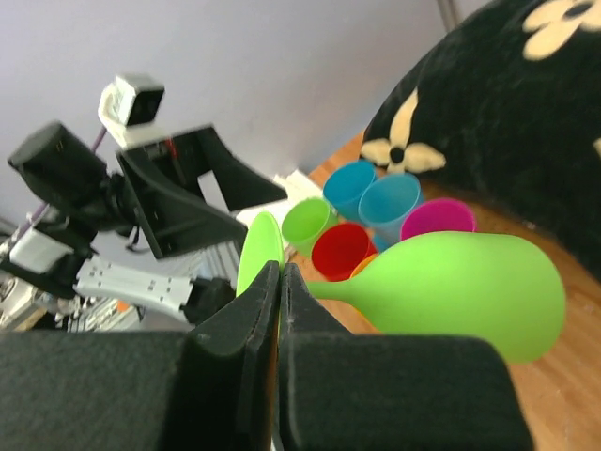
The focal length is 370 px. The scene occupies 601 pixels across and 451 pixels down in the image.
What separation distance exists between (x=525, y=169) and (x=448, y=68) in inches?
7.12

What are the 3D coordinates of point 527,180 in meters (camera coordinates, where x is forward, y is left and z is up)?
(0.400, -0.253, 0.046)

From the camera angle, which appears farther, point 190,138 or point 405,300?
point 190,138

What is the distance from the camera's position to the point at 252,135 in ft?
2.702

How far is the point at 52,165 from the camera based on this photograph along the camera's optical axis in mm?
319

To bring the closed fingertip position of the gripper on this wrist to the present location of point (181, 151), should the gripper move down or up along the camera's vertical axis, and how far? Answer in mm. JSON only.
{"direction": "up", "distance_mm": 91}

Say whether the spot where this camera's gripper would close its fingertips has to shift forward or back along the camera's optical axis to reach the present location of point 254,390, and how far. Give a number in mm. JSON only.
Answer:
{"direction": "back", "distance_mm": 95}

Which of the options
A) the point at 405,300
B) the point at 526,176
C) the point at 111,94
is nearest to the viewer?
the point at 405,300

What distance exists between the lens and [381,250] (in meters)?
0.508

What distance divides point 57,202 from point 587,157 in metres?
0.499

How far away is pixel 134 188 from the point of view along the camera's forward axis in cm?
29.8

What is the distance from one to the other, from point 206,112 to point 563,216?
0.643 m

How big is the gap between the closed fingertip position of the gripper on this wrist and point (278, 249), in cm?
1.5

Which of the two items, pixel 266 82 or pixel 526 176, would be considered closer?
pixel 526 176

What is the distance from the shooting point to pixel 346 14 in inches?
29.77

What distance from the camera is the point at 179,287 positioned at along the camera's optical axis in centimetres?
59.9

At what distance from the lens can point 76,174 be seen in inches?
13.35

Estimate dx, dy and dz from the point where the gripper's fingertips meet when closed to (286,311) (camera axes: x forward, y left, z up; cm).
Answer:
(-5.7, -0.4, -0.3)

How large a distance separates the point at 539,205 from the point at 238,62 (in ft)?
1.939

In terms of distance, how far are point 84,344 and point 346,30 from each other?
861 millimetres

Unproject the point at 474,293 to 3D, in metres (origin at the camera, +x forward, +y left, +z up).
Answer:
(0.180, -0.088, -0.035)

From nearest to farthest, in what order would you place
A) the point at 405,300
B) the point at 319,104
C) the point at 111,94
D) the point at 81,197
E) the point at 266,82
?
1. the point at 405,300
2. the point at 111,94
3. the point at 81,197
4. the point at 266,82
5. the point at 319,104

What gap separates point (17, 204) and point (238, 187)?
57.9 cm

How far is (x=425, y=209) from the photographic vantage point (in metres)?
0.445

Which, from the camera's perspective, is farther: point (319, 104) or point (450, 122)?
point (319, 104)

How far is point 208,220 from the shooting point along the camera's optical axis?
30.6 centimetres

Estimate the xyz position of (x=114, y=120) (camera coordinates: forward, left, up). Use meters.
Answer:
(0.320, 0.162, 0.090)
